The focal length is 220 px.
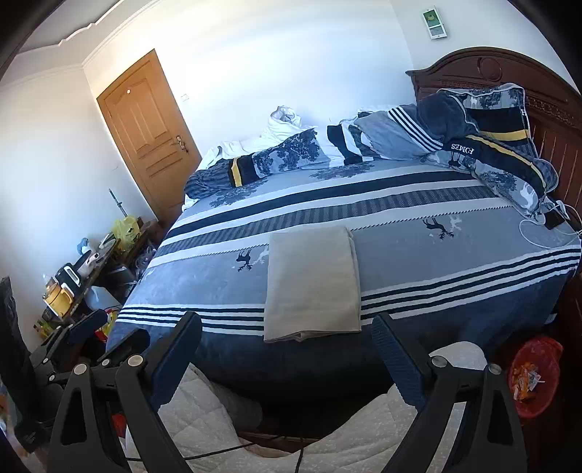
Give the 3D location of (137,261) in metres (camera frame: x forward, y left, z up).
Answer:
(1.688, 1.352, -0.089)

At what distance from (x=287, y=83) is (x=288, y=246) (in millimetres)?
1870

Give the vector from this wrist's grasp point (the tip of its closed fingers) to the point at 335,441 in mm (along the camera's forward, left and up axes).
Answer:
(102, -69, -239)

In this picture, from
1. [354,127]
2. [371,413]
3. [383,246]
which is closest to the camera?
[371,413]

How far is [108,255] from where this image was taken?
135.1 cm

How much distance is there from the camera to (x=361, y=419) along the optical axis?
251mm

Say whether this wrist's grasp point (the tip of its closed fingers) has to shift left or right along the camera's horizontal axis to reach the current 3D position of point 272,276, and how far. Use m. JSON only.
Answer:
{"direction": "left", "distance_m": 0.040}

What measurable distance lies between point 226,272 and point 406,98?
230.0 centimetres

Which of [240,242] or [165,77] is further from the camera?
[165,77]

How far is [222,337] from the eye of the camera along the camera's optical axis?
0.51 m

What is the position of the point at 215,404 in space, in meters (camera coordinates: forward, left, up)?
(0.355, 0.144, -0.308)

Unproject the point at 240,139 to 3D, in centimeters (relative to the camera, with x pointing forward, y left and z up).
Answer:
(203.3, 47.3, 112.6)

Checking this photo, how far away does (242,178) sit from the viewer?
1.28 metres

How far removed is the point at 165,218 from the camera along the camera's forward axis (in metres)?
2.69

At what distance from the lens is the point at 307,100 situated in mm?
1761

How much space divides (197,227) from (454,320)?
1.11 m

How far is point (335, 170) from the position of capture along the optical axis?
1056 mm

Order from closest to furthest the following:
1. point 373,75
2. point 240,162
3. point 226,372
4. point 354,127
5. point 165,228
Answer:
point 226,372 → point 354,127 → point 240,162 → point 373,75 → point 165,228

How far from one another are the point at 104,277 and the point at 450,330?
2.26 metres

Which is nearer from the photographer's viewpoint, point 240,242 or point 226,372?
point 226,372

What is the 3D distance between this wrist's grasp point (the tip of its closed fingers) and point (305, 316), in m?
0.35

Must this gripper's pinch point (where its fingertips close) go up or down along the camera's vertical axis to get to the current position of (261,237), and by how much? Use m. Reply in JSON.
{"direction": "up", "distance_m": 0.086}

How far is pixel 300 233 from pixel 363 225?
20.4 centimetres

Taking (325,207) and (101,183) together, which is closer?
(325,207)

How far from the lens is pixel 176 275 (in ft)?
2.55

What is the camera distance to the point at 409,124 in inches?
29.54

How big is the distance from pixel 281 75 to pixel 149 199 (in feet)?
7.19
